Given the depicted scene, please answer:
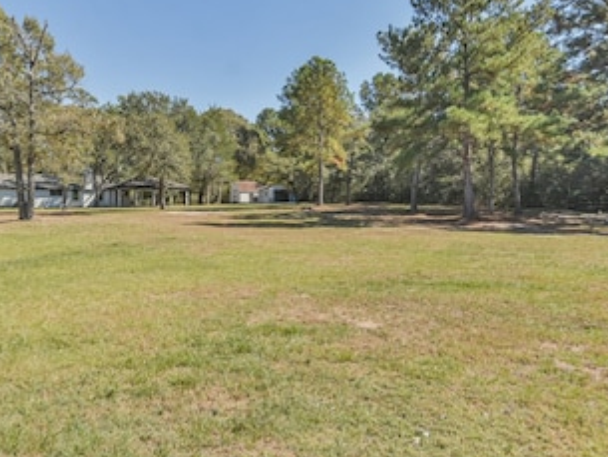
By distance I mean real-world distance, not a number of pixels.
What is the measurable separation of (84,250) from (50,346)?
341 inches

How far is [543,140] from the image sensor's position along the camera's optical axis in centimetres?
2520

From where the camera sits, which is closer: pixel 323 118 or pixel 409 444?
pixel 409 444

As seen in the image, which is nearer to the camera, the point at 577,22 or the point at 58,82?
the point at 58,82

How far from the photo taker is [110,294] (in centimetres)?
797

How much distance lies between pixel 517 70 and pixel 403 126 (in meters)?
5.45

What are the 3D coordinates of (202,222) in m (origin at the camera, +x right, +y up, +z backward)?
(-5.59, 0.35, -25.58)

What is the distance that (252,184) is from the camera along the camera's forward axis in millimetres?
71829

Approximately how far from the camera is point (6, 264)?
10.8 meters

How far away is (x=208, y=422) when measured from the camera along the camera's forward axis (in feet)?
12.7

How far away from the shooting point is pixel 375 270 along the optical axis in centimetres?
1069

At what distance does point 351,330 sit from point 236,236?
1195cm

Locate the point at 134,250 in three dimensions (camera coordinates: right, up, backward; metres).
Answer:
(-4.88, -0.61, -13.39)

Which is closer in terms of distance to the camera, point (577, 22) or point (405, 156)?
point (405, 156)

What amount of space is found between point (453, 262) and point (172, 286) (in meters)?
6.55

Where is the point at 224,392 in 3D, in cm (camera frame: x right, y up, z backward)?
(-75, -145, -441)

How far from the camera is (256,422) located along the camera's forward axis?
12.8ft

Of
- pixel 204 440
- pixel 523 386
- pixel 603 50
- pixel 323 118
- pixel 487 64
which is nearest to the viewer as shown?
pixel 204 440

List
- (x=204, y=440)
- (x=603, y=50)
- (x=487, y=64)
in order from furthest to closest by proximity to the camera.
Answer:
1. (x=603, y=50)
2. (x=487, y=64)
3. (x=204, y=440)

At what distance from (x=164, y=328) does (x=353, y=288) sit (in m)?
3.73

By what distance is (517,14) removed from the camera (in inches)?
930

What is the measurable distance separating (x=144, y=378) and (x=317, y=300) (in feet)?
12.3

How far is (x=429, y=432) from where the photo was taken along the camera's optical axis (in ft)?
12.7
